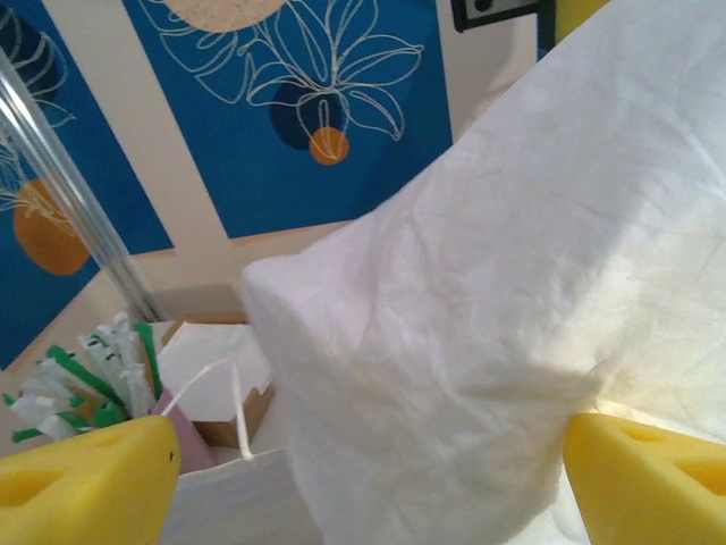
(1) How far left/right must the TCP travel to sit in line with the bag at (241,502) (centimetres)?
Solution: 7 cm to the left
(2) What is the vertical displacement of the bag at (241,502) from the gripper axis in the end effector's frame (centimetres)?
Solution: 16 cm down
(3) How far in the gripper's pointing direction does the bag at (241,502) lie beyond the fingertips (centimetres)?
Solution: 11 cm
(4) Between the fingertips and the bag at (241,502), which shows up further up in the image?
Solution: the fingertips
